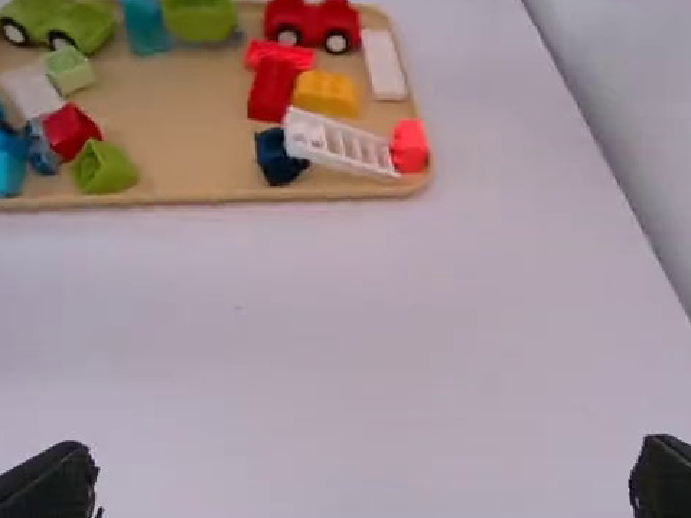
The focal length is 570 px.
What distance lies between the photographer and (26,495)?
7.8cm

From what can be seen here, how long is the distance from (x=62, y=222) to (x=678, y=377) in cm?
46.6

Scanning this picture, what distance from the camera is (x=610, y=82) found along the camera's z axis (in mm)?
554

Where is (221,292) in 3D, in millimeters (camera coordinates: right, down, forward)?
(-87, 23, 403)

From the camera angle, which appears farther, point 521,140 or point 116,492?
point 521,140

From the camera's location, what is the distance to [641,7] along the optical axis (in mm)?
507

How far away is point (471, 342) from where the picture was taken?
0.40 meters

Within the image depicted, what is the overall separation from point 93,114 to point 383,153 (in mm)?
249

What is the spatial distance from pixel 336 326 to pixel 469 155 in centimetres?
21.7

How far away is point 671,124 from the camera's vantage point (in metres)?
0.47

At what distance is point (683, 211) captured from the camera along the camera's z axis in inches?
18.30

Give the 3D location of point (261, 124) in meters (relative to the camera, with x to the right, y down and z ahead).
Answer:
(-0.073, -0.118, 0.501)

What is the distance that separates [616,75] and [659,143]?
0.10m

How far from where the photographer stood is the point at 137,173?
0.45 metres

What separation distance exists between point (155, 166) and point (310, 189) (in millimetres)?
128

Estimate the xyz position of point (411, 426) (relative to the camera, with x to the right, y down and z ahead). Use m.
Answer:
(0.043, 0.107, 0.359)

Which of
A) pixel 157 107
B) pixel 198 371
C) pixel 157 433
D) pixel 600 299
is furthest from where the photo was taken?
pixel 157 107

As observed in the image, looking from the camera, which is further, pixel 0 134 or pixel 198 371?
pixel 0 134

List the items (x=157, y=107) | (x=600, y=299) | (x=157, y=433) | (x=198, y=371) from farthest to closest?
(x=157, y=107) → (x=600, y=299) → (x=198, y=371) → (x=157, y=433)

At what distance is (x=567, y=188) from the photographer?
1.642ft

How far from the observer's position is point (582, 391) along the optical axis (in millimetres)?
386

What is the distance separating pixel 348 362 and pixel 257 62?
305 millimetres

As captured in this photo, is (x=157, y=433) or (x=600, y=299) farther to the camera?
(x=600, y=299)
